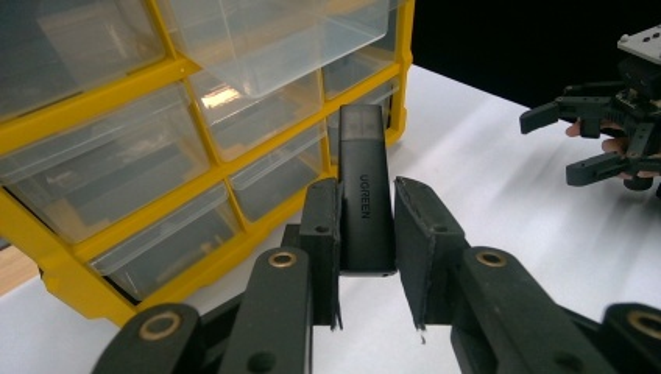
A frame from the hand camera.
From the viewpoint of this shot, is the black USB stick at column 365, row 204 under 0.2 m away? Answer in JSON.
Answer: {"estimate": true}
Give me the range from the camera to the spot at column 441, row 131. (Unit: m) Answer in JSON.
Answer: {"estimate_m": 0.491}
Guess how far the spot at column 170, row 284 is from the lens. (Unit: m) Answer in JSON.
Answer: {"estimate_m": 0.320}
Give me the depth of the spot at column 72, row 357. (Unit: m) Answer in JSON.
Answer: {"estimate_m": 0.302}
